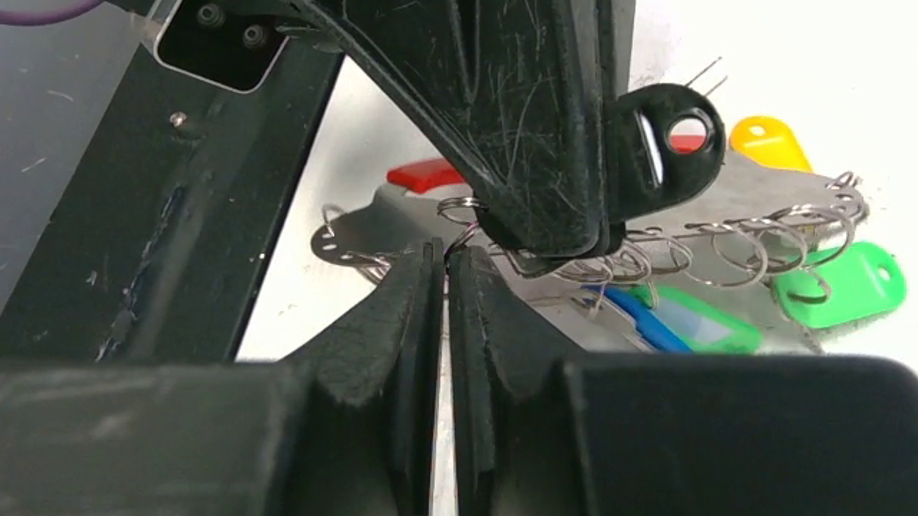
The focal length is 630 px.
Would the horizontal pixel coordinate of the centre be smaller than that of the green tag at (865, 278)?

yes

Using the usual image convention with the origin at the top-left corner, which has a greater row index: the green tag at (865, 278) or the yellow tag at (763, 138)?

the green tag

